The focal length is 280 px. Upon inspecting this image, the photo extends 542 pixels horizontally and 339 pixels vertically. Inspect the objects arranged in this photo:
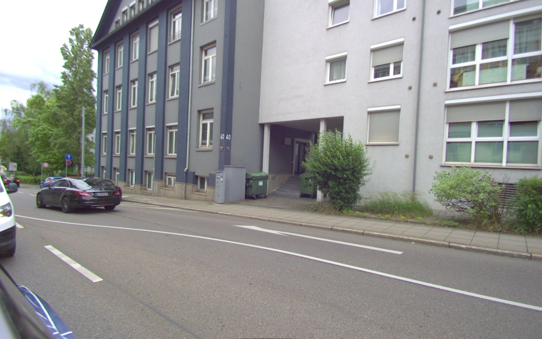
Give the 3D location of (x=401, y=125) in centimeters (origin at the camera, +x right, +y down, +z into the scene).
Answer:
(557, -173, 1164)

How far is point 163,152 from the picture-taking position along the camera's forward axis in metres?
19.4

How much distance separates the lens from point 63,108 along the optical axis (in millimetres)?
35446

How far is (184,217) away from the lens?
34.8ft

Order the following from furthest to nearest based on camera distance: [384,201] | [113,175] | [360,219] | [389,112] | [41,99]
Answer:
[41,99], [113,175], [389,112], [384,201], [360,219]

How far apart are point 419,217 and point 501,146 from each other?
12.5 feet

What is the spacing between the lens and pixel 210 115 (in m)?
18.6

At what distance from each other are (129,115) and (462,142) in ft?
74.5

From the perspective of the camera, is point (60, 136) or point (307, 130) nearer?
point (307, 130)

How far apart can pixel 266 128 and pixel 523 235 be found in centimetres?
1239

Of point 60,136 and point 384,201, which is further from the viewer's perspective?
point 60,136

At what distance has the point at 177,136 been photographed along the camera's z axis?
20.4 metres

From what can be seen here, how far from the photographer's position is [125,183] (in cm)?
2333

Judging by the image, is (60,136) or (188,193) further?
(60,136)

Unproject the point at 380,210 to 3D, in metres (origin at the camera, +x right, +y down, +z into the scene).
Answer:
(4.13, 1.47, 10.25)

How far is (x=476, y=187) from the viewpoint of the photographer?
7979 mm

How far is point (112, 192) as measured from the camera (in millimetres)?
10892

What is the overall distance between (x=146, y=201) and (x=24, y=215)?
7200mm

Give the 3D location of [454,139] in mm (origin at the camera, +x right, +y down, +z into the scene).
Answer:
(7058, -1059, 10580)

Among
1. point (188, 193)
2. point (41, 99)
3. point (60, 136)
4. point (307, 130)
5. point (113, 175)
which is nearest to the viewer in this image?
point (188, 193)

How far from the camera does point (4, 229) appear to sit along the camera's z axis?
4.64m

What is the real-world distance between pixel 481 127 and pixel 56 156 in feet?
158

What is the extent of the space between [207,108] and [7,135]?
7724cm
